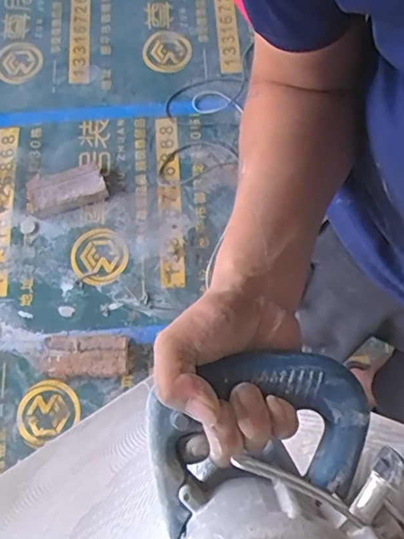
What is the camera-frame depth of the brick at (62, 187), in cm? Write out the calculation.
Opposite edges: (27, 204), (104, 180)
True span parallel to the image plane: about 23.9 cm
Apparent span = sqrt((104 - 27)^2 + (204 - 180)^2) = 81 px
Focal length: about 510 px
Depth = focal length * true span / apparent span = 510 * 23.9 / 81 = 150.5 cm
